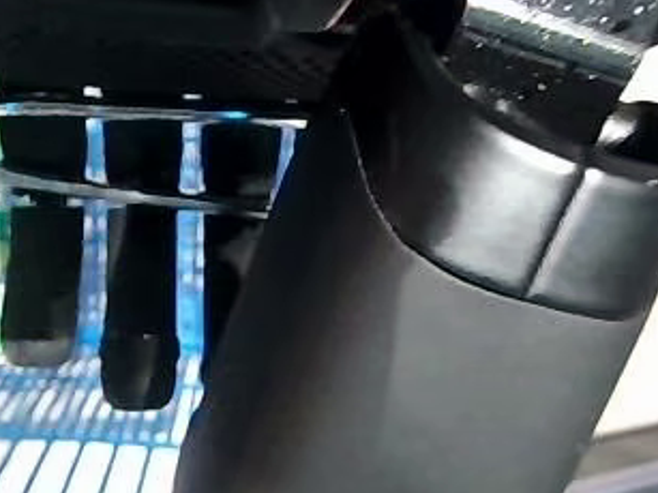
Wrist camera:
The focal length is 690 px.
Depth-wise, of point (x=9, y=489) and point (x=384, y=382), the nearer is point (x=384, y=382).
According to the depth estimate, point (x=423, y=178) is 0.060 m from the camera.
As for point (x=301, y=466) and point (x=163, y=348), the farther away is point (x=163, y=348).
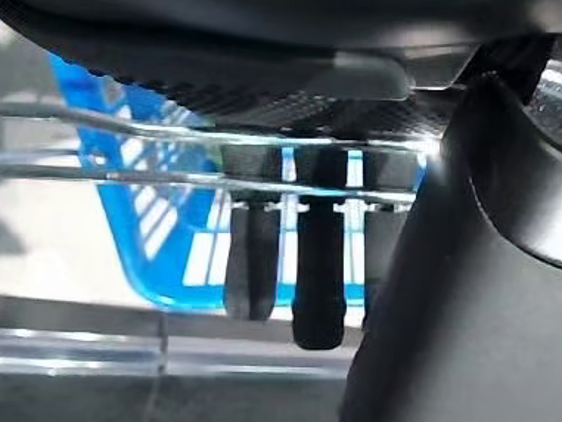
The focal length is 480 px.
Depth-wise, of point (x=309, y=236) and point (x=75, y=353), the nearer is point (x=309, y=236).
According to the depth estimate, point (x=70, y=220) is 0.669 m from the camera.
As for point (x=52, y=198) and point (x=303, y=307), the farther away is point (x=52, y=198).
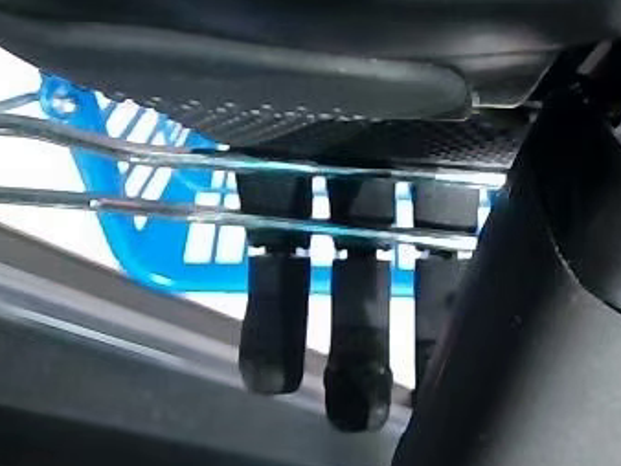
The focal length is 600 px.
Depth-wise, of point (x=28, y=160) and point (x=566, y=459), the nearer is point (x=566, y=459).
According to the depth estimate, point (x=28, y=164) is 0.709 m from the camera.
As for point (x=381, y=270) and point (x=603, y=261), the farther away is point (x=381, y=270).
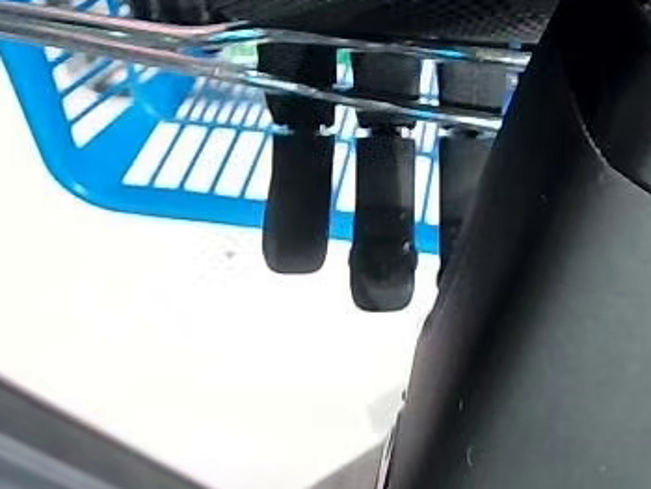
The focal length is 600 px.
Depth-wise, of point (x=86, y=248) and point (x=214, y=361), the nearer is point (x=86, y=248).
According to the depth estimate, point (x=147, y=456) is 0.968 m from the camera.
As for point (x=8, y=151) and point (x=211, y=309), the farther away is point (x=211, y=309).
